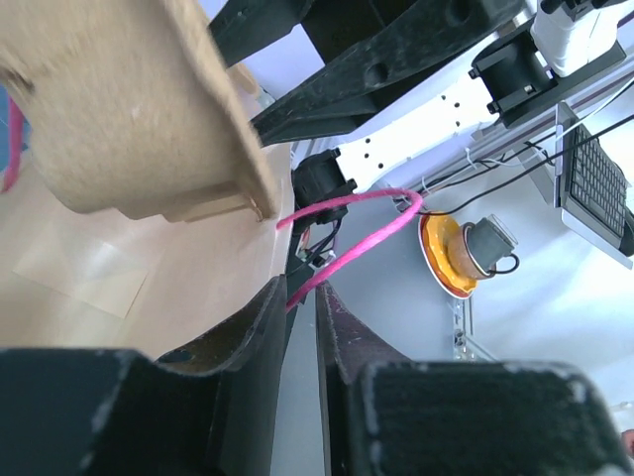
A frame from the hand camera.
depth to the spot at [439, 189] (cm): 83.1
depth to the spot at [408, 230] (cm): 85.7
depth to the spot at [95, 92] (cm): 8.0
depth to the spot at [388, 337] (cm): 67.0
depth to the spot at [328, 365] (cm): 7.1
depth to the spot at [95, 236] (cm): 40.7
